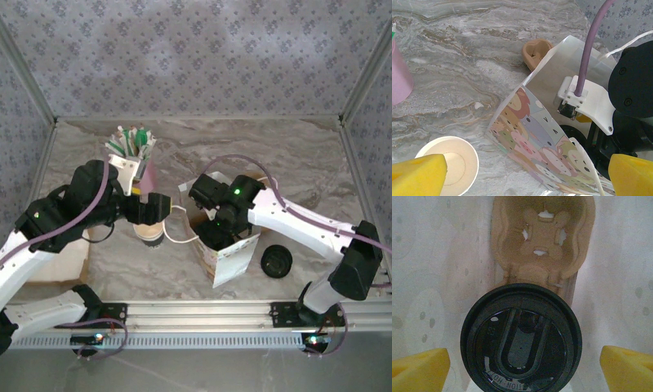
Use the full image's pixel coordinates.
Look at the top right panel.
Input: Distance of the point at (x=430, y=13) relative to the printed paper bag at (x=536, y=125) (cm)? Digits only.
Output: 47.3
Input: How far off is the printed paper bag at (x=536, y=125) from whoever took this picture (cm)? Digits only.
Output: 20.0
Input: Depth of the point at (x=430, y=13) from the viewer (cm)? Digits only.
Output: 47.8
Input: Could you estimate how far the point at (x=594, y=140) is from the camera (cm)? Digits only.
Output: 20.6
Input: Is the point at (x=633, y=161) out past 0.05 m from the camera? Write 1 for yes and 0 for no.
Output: 1
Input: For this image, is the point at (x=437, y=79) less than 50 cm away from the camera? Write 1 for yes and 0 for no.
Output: 1
